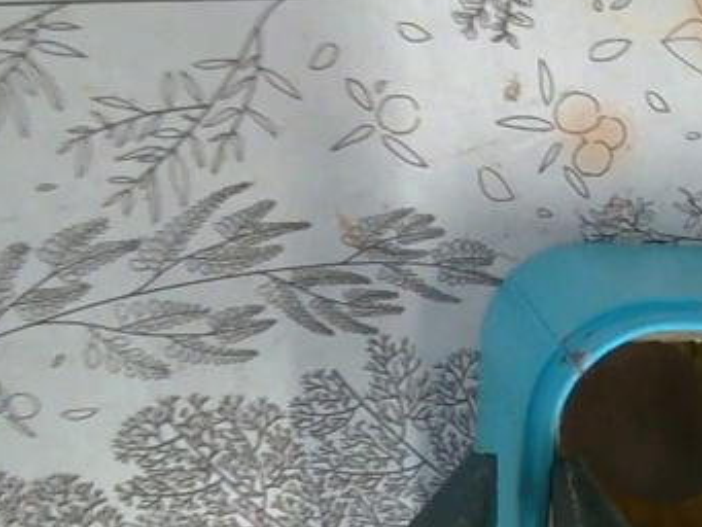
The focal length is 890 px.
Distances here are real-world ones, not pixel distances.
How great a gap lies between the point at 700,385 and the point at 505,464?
4.3 cm

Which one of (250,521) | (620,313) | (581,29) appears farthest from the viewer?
(250,521)

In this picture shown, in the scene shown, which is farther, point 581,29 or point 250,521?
point 250,521

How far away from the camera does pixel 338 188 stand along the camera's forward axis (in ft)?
0.608

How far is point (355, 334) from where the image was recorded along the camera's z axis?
19.1 cm

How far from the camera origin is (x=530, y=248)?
187 millimetres

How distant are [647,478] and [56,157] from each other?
0.423 feet

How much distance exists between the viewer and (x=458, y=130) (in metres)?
0.183

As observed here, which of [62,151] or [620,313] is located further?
[62,151]

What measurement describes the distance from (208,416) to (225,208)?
0.044m

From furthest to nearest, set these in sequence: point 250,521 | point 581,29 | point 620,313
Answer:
point 250,521, point 581,29, point 620,313

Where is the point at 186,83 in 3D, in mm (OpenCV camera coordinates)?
(-30, -33, 182)

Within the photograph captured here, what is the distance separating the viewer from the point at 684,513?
6.49 inches

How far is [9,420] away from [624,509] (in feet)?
0.413

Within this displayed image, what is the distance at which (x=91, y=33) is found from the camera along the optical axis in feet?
0.591

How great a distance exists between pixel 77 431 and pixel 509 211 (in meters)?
0.101

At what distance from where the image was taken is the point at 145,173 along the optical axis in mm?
185

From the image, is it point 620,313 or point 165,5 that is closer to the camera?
point 620,313

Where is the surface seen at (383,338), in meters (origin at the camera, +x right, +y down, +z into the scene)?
(0.008, 0.016, 0.191)

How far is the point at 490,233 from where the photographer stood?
18.6 centimetres

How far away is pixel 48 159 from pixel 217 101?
0.109 ft

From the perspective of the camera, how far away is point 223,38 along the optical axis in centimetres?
18.0

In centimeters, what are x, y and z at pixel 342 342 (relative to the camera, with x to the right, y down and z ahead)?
(-0.1, 1.7, 19.2)
